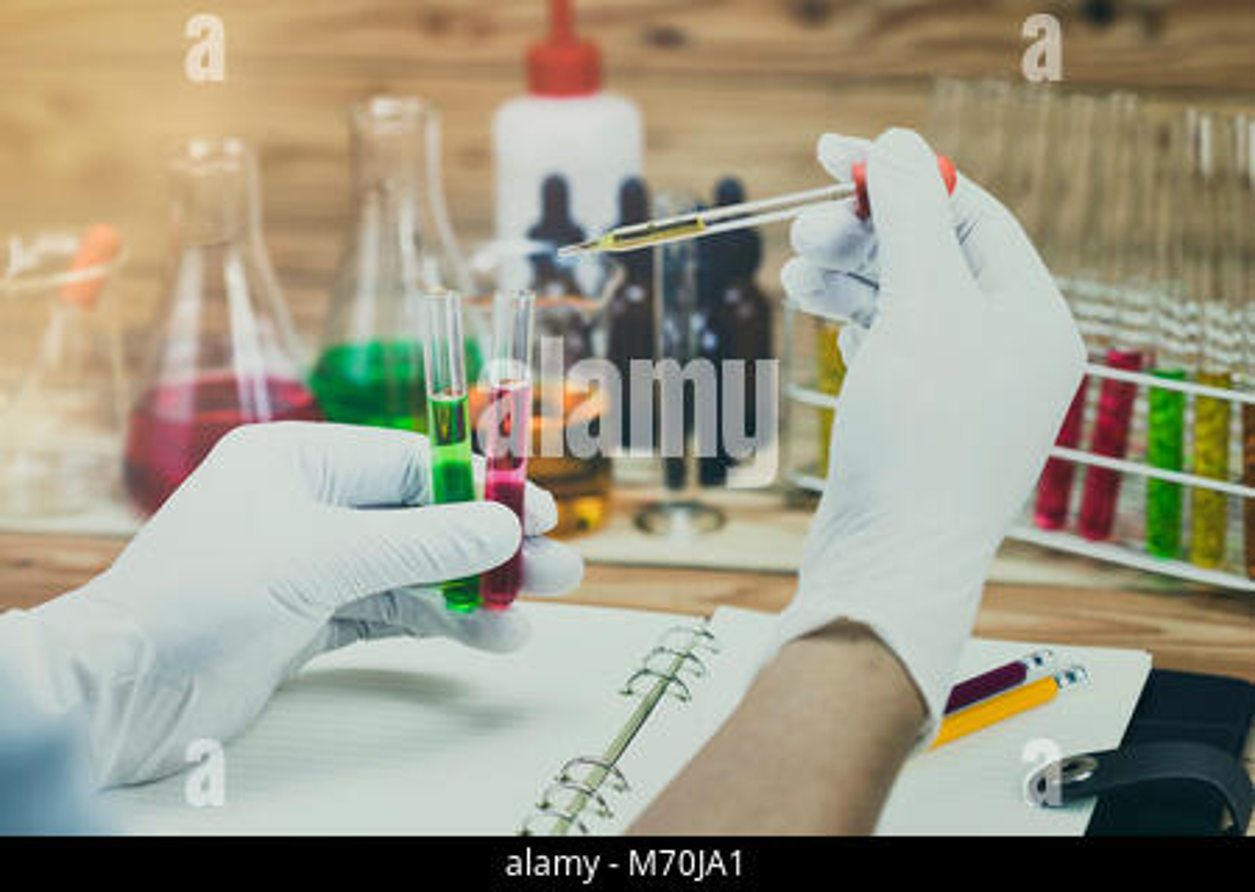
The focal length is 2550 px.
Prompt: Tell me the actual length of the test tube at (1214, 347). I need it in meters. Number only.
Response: 0.160

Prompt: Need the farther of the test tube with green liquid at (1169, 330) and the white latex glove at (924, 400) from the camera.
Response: test tube with green liquid

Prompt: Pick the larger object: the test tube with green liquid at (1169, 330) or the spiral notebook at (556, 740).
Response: spiral notebook

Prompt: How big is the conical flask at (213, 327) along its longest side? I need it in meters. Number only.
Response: 0.144

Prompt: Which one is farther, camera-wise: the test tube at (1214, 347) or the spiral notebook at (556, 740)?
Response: test tube

